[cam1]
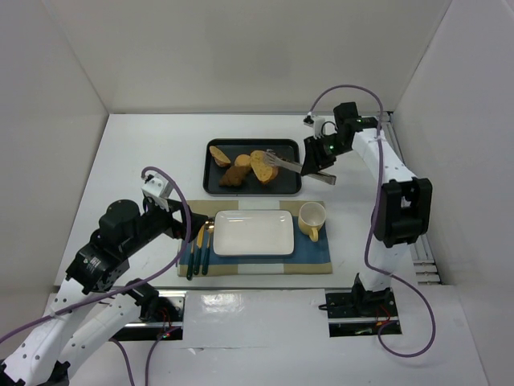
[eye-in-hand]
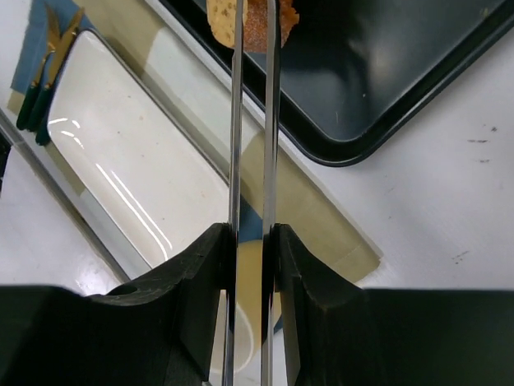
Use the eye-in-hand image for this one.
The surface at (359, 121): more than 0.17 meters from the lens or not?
Yes
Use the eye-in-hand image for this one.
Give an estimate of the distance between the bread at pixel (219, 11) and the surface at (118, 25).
Approx. 0.177 meters
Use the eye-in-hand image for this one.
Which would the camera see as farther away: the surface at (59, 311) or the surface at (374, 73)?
The surface at (374, 73)
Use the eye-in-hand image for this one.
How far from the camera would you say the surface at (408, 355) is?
Approx. 0.030 meters
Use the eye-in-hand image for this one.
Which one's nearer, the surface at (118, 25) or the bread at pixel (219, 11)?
The bread at pixel (219, 11)
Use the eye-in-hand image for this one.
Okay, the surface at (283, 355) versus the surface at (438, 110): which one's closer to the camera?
The surface at (438, 110)
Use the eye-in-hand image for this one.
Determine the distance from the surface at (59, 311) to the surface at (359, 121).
Approx. 0.246 meters
